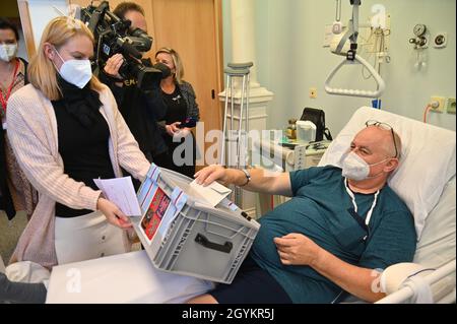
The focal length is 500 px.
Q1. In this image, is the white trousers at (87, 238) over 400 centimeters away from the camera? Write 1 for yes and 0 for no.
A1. 0

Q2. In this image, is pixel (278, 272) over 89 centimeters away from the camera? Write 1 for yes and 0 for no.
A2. 1

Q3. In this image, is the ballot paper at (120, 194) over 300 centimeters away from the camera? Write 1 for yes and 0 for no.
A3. 0

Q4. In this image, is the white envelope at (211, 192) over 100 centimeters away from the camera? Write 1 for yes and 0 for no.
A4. 1

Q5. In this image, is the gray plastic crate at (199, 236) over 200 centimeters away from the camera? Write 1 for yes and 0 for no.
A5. 0

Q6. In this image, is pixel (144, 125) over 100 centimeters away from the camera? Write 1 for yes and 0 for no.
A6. 1

